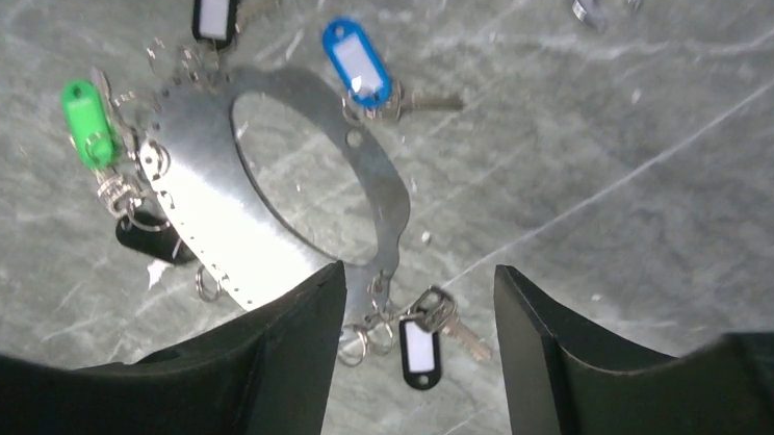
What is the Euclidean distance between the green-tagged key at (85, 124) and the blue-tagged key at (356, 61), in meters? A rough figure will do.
0.16 meters
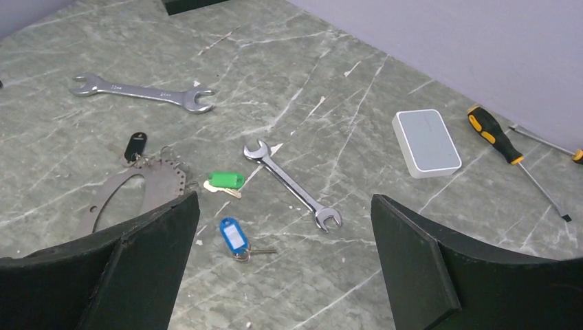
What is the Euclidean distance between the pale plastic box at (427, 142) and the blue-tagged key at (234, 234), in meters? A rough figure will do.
0.30 meters
